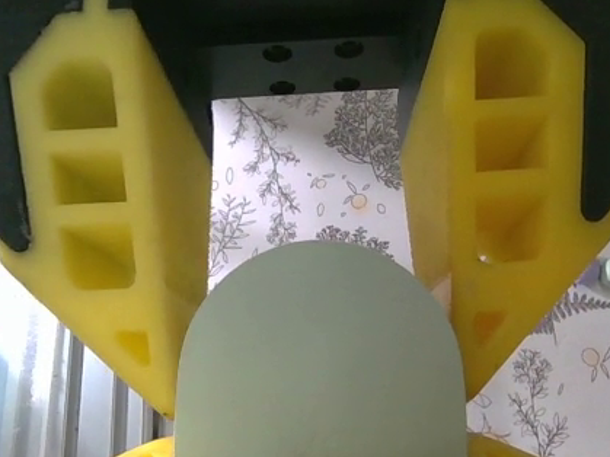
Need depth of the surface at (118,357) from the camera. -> I'd say 9 centimetres.
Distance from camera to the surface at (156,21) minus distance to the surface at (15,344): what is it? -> Close to -25 centimetres.
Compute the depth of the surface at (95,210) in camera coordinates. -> Roughly 8 centimetres.
